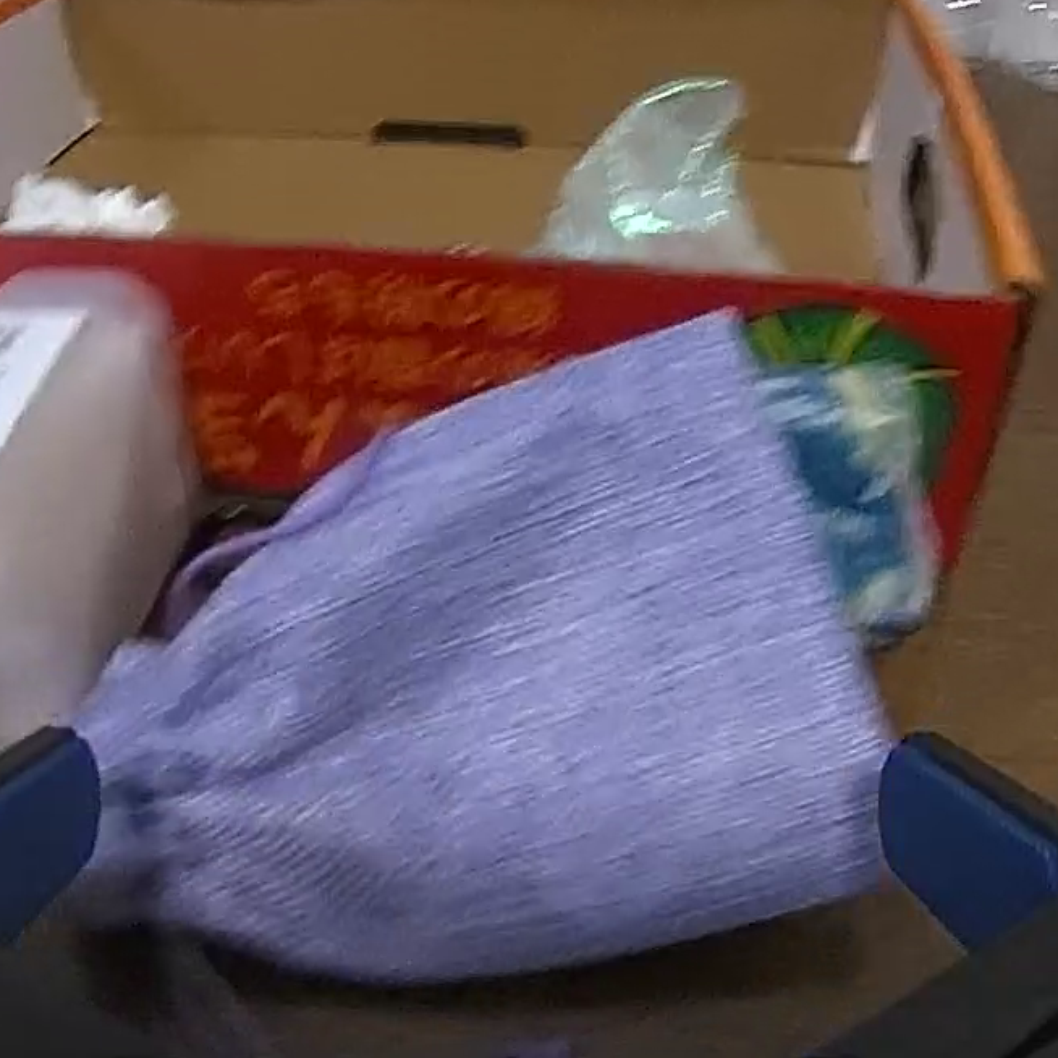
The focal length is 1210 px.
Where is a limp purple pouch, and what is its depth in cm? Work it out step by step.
Position in the image: (508, 683)
Edges: (424, 419), (511, 976)
Span in the image = √((511 - 424)² + (976 - 419)²) = 564 px
True span ≈ 9.1 cm
Depth = focal length · true span / span in the image = 1210 · 9.1 / 564 = 19.5 cm
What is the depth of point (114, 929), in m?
0.18
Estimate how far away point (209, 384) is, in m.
0.25
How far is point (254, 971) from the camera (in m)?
0.18
